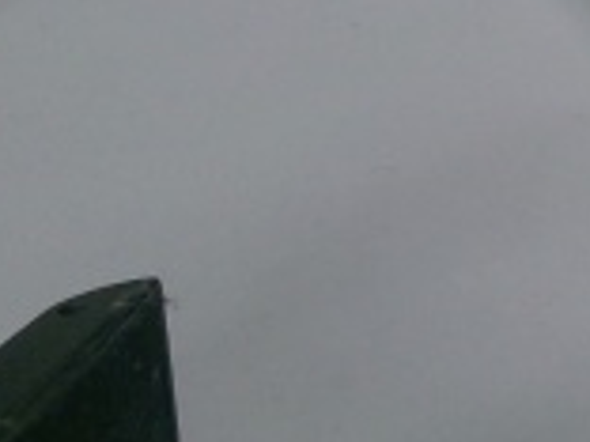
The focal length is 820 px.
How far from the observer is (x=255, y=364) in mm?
169

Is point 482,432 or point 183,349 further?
point 183,349

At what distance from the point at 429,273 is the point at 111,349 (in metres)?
0.102

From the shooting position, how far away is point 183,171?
0.676 ft

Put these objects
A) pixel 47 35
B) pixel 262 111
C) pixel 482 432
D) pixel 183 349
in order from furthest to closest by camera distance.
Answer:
pixel 47 35 > pixel 262 111 > pixel 183 349 > pixel 482 432

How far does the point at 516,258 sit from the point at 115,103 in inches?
4.45

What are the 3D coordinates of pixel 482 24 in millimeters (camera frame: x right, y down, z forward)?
(51, -53, 221)

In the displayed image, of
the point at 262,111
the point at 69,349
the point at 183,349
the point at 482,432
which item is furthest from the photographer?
the point at 262,111

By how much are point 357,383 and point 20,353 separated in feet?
0.297

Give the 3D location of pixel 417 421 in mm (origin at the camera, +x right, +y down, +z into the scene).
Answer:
(24, 38, 154)

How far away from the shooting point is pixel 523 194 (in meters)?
0.183

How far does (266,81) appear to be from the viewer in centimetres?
22.1

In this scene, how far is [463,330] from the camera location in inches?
6.48

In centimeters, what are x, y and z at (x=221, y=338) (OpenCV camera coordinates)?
(-1.4, 2.4, 17.5)

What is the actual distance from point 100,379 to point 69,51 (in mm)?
176

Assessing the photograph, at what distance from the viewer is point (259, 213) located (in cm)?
19.4

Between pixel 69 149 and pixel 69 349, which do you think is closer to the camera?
pixel 69 349

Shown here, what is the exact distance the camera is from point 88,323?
87mm

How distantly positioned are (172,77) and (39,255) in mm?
60

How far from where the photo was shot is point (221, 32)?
236 millimetres

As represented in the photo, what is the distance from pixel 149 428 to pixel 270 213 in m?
0.105

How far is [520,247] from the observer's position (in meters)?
0.175
